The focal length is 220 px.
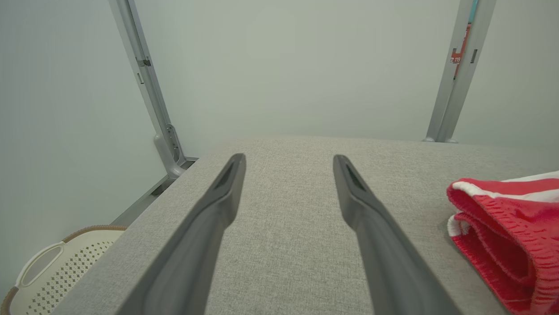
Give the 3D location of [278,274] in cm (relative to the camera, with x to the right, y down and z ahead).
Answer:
(-0.1, 11.3, 21.3)

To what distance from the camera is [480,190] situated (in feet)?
0.626

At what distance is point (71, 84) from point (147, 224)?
48.6cm

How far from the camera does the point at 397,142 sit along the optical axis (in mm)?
414

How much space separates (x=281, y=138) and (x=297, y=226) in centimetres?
24.3

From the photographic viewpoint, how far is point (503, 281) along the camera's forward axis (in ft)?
0.573

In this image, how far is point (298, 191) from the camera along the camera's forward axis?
303mm

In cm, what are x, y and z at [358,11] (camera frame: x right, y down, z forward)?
(21.0, -38.7, 55.9)

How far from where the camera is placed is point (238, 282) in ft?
0.693

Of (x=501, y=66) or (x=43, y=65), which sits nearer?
(x=43, y=65)

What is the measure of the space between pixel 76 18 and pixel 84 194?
1.490 ft

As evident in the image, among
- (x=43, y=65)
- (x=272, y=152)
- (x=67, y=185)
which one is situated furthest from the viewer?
(x=67, y=185)

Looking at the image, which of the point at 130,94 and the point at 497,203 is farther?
the point at 130,94

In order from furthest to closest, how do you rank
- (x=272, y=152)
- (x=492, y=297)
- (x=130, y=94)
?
(x=130, y=94) → (x=272, y=152) → (x=492, y=297)

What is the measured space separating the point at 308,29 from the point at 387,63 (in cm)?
24.5

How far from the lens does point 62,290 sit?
479mm

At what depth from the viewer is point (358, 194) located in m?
0.085

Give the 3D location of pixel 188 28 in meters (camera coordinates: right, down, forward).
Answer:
(-0.295, -0.416, 0.684)

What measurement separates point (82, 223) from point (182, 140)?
45.8cm

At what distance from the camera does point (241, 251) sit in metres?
0.238

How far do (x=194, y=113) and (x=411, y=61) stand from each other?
0.755 meters

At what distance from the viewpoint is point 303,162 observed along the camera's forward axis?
0.367m

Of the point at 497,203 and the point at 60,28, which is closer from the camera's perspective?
the point at 497,203
